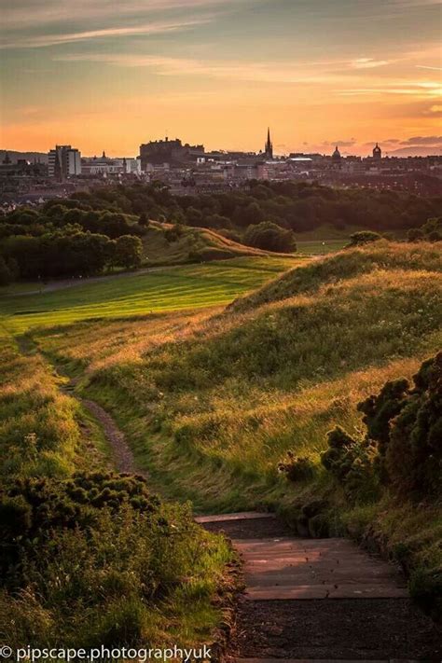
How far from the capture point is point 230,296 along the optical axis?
64.9 meters

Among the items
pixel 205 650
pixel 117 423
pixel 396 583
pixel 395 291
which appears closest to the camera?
pixel 205 650

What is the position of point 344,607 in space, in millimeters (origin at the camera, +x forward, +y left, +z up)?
(7562, -1122, -2506)

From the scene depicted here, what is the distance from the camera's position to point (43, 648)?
6711 mm

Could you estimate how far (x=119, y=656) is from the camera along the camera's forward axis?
6324 millimetres

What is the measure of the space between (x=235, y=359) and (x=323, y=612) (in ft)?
74.5

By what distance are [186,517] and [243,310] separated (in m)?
31.3

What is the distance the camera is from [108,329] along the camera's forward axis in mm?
51406

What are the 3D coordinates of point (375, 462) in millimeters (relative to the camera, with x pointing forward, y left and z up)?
(12102, -2242, -1897)

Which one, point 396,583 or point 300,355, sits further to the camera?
point 300,355

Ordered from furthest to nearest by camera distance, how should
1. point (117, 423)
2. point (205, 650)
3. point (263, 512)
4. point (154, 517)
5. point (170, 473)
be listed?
point (117, 423) > point (170, 473) > point (263, 512) > point (154, 517) > point (205, 650)

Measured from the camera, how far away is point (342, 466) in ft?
41.3

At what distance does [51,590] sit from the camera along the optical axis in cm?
782

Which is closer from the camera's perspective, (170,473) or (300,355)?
(170,473)

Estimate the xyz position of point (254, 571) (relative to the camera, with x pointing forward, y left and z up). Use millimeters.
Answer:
(9172, -364, -2639)

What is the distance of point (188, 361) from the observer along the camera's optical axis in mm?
30953

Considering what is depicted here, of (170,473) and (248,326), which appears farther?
(248,326)

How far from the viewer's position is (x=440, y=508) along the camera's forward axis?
962cm

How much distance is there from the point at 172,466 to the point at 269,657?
12.8 metres

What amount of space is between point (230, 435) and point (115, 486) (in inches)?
319

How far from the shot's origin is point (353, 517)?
1113 cm

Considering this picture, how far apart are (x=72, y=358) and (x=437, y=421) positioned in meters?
32.9

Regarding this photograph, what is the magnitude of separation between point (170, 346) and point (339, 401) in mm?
17588
